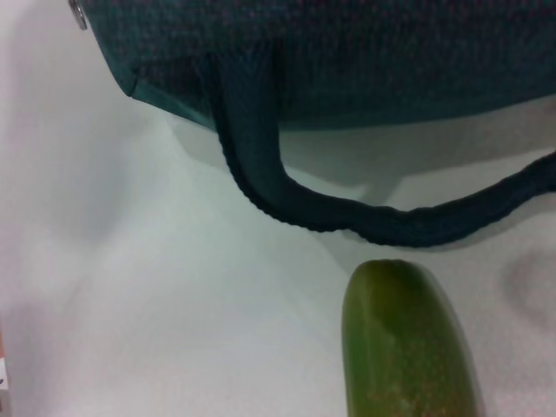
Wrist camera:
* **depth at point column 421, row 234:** 8.3 inches.
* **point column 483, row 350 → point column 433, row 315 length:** 1.3 inches.
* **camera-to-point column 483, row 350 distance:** 8.5 inches.
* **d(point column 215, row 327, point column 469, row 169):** 5.4 inches.
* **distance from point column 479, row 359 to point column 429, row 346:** 1.4 inches.
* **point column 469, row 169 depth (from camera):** 9.6 inches.
